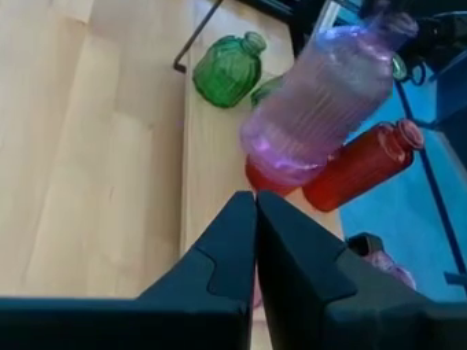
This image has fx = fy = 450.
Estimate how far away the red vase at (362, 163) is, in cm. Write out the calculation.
Physical span ≈ 13.5 cm
Edges: (308, 198), (418, 129)
Apparent span = √((418 − 308)² + (198 − 129)²) = 130 px
Distance = focal length × physical span ÷ apparent span = 450 × 13.5 ÷ 130 = 46.7 cm
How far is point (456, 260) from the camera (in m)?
2.135
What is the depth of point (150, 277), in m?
0.404
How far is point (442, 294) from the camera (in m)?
1.959
